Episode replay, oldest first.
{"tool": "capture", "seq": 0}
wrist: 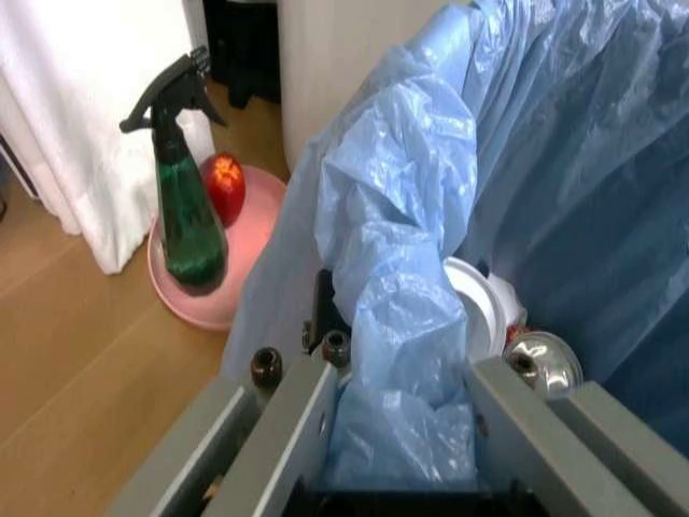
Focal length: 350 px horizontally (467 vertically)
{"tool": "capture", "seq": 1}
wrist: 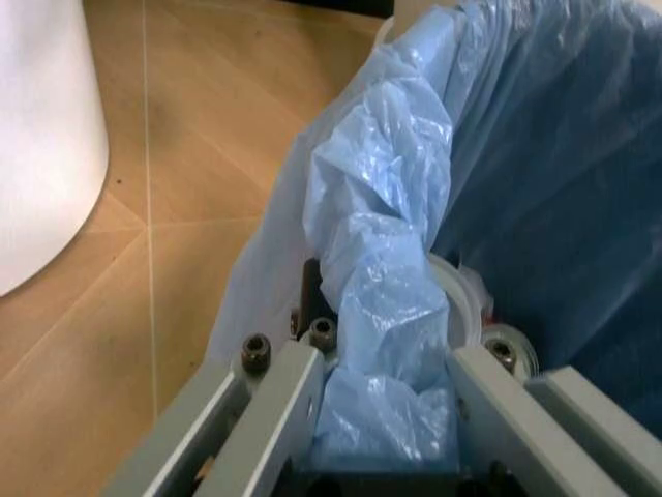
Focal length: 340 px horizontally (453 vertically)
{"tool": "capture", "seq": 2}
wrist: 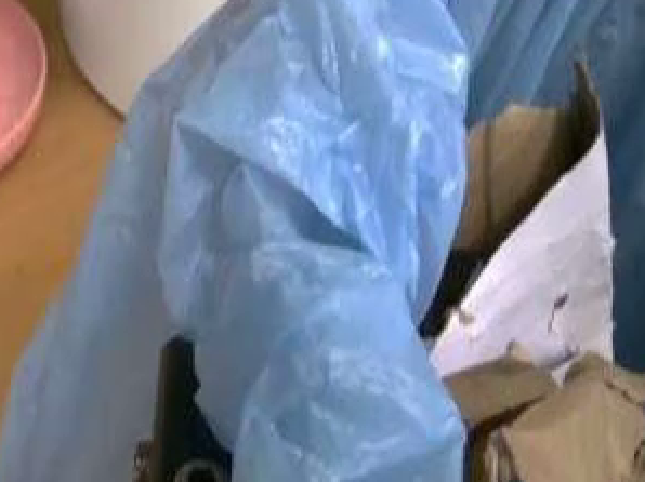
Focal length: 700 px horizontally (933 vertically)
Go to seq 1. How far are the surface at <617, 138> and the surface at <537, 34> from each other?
around 0.07 m
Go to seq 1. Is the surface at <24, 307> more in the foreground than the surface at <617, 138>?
no
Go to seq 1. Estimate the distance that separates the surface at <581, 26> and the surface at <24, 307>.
around 0.50 m
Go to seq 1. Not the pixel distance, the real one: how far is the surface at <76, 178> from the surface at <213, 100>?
around 0.25 m
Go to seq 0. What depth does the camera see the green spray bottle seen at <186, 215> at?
around 0.39 m
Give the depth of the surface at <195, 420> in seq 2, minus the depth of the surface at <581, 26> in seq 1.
-0.05 m
